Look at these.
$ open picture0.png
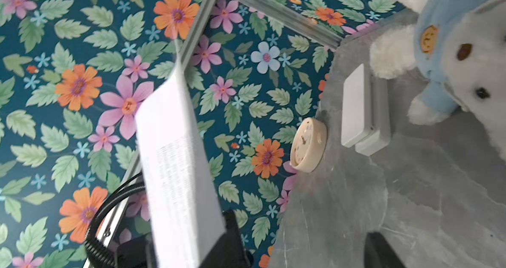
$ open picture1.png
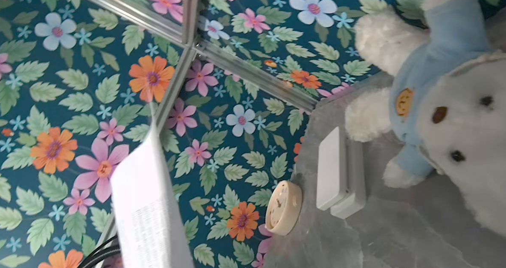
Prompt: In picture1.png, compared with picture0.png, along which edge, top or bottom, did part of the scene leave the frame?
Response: Bottom.

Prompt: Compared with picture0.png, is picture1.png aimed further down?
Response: No.

